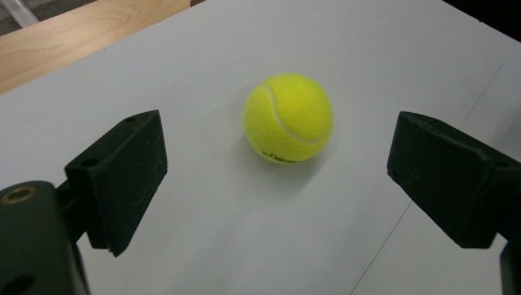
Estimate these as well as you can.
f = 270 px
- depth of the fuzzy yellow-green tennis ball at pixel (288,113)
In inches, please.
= 7
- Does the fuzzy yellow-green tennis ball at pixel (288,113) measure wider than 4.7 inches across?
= No.
